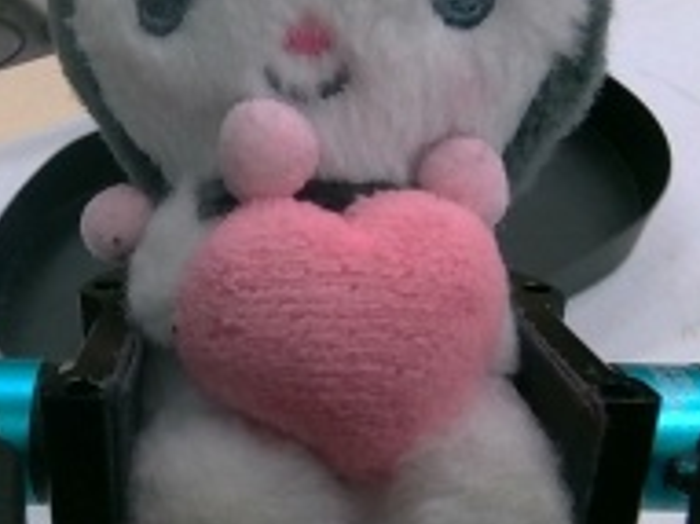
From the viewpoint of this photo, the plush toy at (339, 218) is 8.2 cm away.
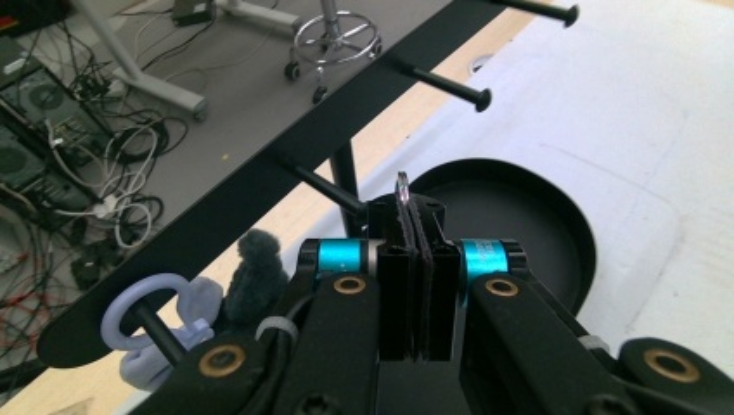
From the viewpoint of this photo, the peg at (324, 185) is 11.1 cm away.
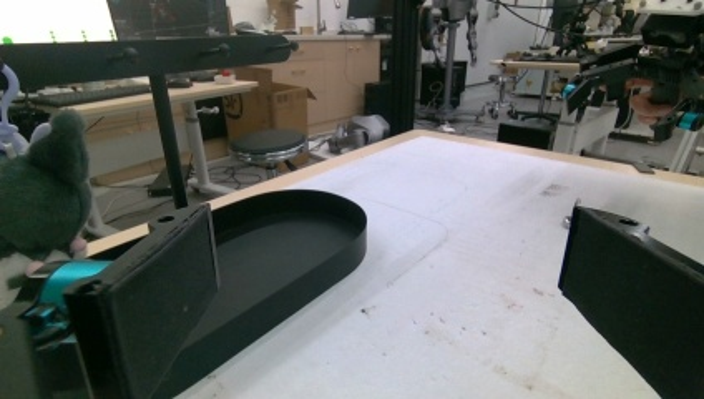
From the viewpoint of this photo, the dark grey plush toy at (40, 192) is 21.6 cm away.
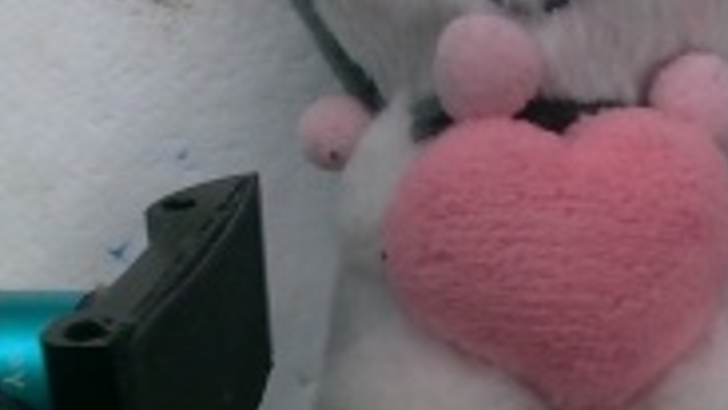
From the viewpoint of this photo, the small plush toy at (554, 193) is 6.7 cm away.
